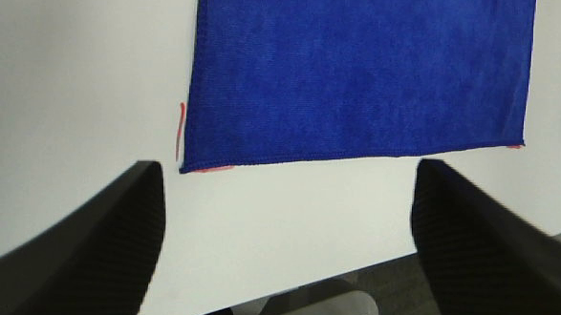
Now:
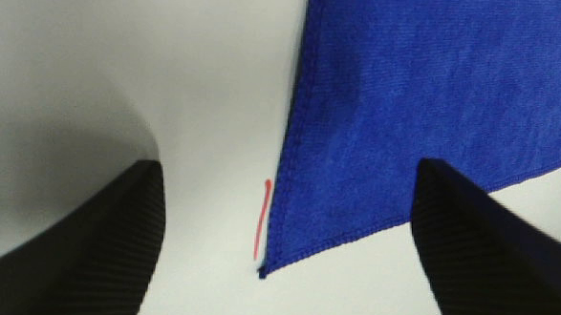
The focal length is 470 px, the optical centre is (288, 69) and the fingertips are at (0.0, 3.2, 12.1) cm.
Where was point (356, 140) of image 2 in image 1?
[242, 87]
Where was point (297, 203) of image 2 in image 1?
[204, 123]
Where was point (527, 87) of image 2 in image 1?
[380, 76]
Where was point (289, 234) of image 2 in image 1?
[199, 145]
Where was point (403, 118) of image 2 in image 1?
[276, 79]
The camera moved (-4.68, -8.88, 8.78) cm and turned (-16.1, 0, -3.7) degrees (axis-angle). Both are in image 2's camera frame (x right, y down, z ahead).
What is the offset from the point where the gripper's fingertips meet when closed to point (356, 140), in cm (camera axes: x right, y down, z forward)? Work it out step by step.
Match in image 1: (242, 87)
Lens distortion: small
Without the rotation = (242, 87) rotated by (16.1, 0, 3.7) degrees = (244, -50)
Parallax in y = -50 - 140 = -190 px
Pixels from centre = -50 - 69 = -119 px
Depth = (focal length * move down - pixels from centre * move ahead) / parallax = (470 * (-8.88) - (-119) * 8.78) / (-190) = (-4173.6 - (-1044.82)) / (-190) = -3128.78 / (-190) = 16.5 cm
Right of the camera = (x - centre x) * depth / focal length = (356 - 288) * 16.5 / 470 = 2.4 cm
Down from the camera = (y - centre y) * depth / focal length = (140 - 69) * 16.5 / 470 = 2.5 cm
Offset = (right, down, depth) - fingertips = (2.4, 2.5, 16.5) - (0.0, 3.2, 12.1) = (2.4, -0.7, 4.4) cm
If I closed now, would that point be between the fingertips? no
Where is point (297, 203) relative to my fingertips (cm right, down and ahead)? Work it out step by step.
Match in image 1: (204, 123)
Lens distortion: small
Without the rotation = (204, 123) rotated by (16.1, 0, 3.7) degrees = (204, -16)
Parallax in y = -16 - 203 = -219 px
Pixels from centre = -16 - 69 = -85 px
Depth = (focal length * move down - pixels from centre * move ahead) / parallax = (470 * (-8.88) - (-85) * 8.78) / (-219) = (-4173.6 - (-746.3)) / (-219) = -3427.3 / (-219) = 15.6 cm
Right of the camera = (x - centre x) * depth / focal length = (297 - 288) * 15.6 / 470 = 0.3 cm
Down from the camera = (y - centre y) * depth / focal length = (203 - 69) * 15.6 / 470 = 4.4 cm
Offset = (right, down, depth) - fingertips = (0.3, 4.4, 15.6) - (0.0, 3.2, 12.1) = (0.3, 1.2, 3.5) cm
If I closed now, would that point be between the fingertips? no
